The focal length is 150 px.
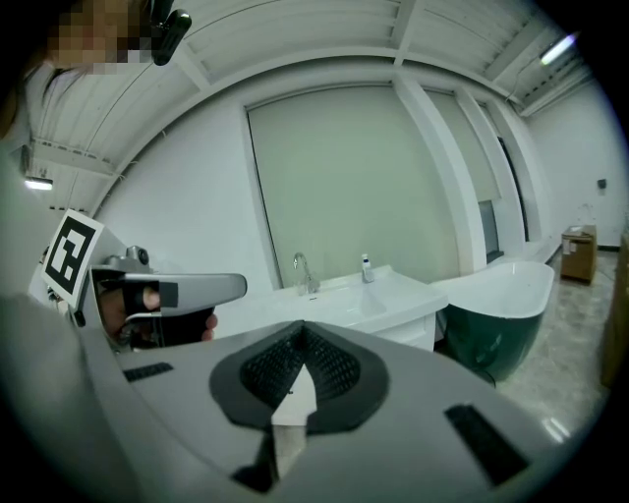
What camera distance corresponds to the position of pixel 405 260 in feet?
3.194

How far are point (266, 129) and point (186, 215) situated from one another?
95.0 centimetres

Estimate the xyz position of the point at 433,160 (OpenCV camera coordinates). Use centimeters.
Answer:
(103.8, -76.1, 91.9)

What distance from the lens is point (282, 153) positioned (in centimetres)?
101.0

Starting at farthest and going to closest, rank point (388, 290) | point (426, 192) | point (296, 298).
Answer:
point (426, 192) → point (296, 298) → point (388, 290)

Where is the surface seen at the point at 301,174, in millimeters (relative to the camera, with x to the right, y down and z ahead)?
(-66, -557, 1006)

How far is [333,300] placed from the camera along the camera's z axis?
67.8 cm

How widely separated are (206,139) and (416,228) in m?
1.776

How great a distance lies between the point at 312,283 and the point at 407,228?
79.5cm

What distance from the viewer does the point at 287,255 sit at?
1.032 metres

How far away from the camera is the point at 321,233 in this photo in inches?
39.80

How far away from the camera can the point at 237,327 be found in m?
0.536

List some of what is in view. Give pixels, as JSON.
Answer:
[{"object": "vanity", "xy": [354, 300]}]

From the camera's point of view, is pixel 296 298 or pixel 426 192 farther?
pixel 426 192

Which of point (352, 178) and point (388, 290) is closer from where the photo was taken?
point (388, 290)

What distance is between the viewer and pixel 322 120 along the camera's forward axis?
0.978 m

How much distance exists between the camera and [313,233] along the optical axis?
101.5 cm

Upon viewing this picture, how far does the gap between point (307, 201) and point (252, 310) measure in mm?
773
